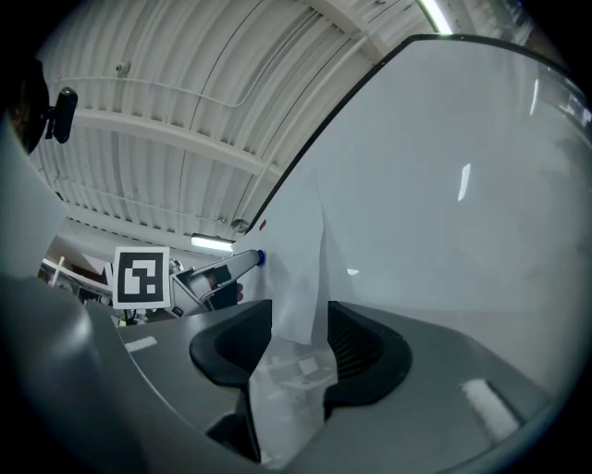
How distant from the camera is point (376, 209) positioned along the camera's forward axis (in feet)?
0.31

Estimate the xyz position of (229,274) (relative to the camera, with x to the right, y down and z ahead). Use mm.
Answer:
(-91, 52, 171)

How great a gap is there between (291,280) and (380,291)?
0.10 m

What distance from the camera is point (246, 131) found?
3.378ft

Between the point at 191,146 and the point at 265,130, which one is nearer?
the point at 191,146

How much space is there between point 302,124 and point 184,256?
2565 mm

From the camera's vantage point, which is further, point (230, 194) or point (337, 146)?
point (230, 194)

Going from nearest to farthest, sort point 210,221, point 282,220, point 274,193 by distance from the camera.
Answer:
point 282,220, point 274,193, point 210,221

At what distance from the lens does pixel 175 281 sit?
0.13 m

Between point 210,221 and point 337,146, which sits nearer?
point 337,146

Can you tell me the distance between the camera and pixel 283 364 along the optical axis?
12.9 centimetres

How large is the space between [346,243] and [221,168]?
5.087 feet

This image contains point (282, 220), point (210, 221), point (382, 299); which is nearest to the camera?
point (382, 299)

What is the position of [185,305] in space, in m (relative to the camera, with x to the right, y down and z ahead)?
(-0.129, 0.081, 0.124)

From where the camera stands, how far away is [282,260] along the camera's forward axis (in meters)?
0.18

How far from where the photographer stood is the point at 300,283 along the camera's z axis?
147mm

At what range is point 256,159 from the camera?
1.20m

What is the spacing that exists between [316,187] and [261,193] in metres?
1.54

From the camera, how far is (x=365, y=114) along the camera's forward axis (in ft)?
0.40

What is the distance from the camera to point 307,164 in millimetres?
191

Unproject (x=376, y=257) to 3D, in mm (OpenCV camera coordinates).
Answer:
(52, 15, 85)

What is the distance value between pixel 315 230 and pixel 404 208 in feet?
0.28

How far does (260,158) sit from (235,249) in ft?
3.99
